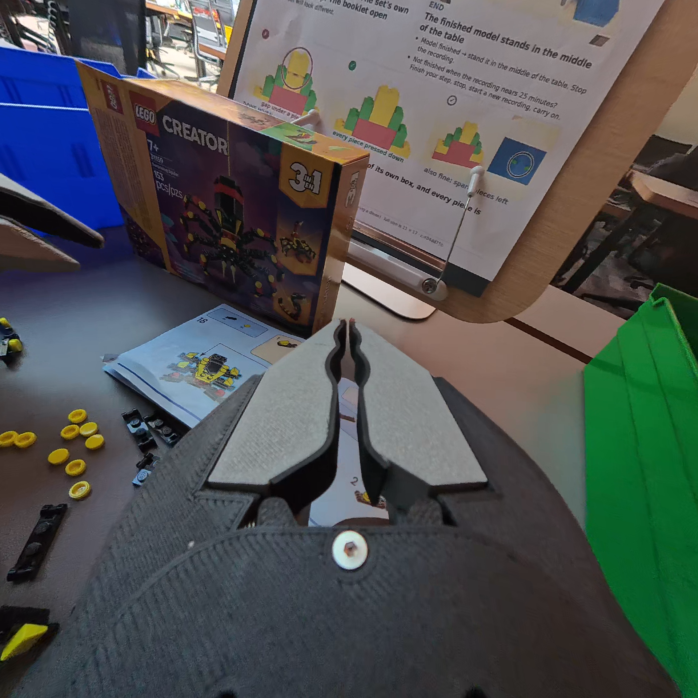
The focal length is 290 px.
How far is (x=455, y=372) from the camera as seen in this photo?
0.897ft

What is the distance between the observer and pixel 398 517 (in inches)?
2.99

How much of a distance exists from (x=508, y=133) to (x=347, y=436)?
24.5 cm

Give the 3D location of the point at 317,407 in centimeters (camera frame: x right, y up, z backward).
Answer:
(-0.9, -1.7, -8.4)

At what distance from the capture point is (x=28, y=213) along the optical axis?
0.456 ft

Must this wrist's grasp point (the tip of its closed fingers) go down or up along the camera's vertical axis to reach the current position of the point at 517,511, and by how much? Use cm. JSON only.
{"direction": "down", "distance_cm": 4.7}

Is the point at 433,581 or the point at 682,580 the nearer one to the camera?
the point at 433,581

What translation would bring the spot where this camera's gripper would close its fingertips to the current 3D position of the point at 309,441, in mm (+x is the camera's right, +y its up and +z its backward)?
(-9, -37, 79)

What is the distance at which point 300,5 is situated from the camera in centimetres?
23.9

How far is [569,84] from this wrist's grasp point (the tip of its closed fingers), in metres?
0.225

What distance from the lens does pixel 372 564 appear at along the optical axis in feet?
0.158

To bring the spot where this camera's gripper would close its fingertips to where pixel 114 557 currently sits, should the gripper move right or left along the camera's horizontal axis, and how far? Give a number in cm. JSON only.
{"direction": "left", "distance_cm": 4.1}

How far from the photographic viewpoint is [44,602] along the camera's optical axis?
0.121m

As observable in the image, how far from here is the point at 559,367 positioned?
0.315 m

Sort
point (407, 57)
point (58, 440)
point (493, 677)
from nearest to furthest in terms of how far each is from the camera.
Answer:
point (493, 677) → point (58, 440) → point (407, 57)

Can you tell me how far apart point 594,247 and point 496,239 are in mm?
3274

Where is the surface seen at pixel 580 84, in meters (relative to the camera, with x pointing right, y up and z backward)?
(0.154, 0.176, -0.195)

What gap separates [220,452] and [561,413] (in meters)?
0.300

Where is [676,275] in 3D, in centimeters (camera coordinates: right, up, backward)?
(173.4, 38.8, -155.3)

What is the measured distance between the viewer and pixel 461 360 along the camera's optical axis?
289 millimetres

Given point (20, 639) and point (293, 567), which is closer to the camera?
point (293, 567)

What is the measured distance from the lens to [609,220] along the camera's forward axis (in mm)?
2836

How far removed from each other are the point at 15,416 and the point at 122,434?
0.057 m

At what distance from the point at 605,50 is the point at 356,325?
251 millimetres

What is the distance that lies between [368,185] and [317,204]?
0.300ft

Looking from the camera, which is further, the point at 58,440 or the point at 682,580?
the point at 58,440

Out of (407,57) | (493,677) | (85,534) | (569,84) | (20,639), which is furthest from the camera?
(407,57)
